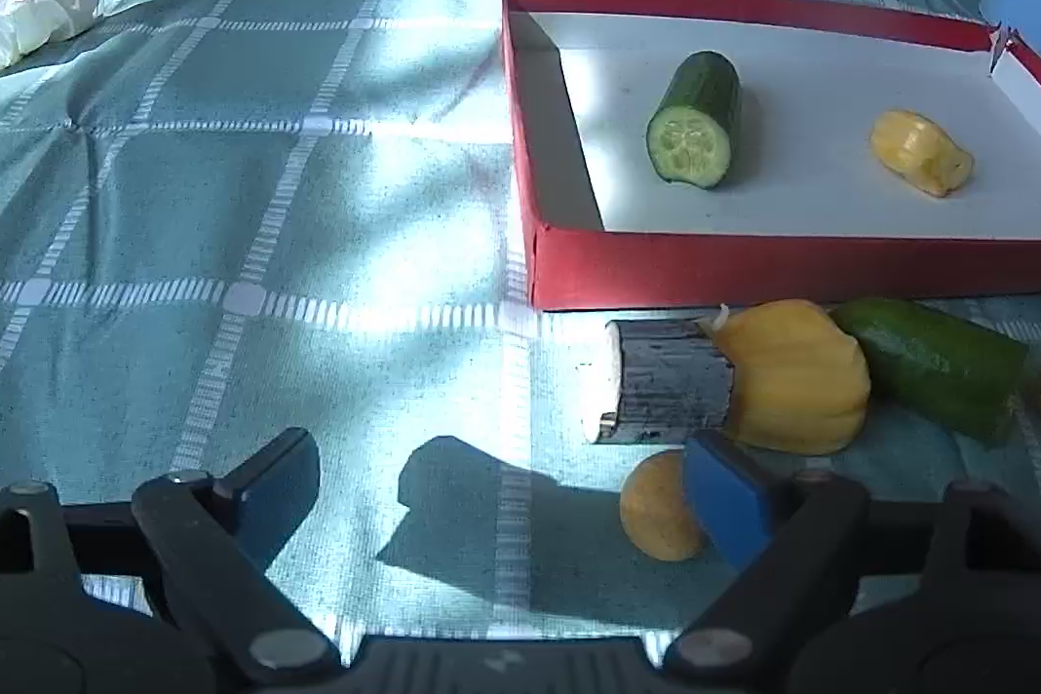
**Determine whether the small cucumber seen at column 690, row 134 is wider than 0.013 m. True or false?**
True

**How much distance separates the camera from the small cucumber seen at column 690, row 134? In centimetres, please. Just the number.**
26.6

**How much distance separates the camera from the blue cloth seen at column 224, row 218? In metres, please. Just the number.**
0.256

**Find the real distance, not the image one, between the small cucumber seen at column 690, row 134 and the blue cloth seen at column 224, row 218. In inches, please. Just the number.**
7.0

